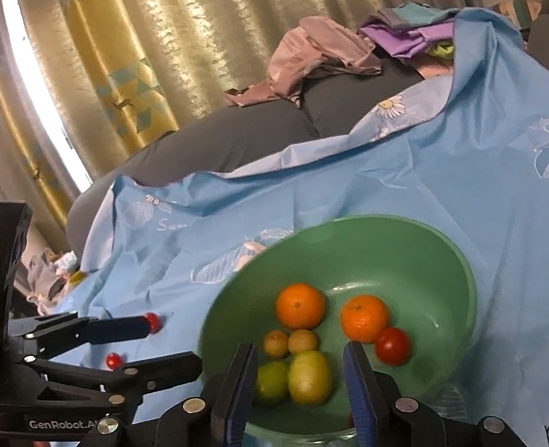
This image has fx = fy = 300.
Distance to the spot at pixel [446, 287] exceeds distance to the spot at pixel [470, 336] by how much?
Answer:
2.9 inches.
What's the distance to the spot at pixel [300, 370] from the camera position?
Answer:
8.0 inches.
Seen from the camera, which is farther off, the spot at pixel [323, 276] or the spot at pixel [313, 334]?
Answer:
The spot at pixel [323, 276].
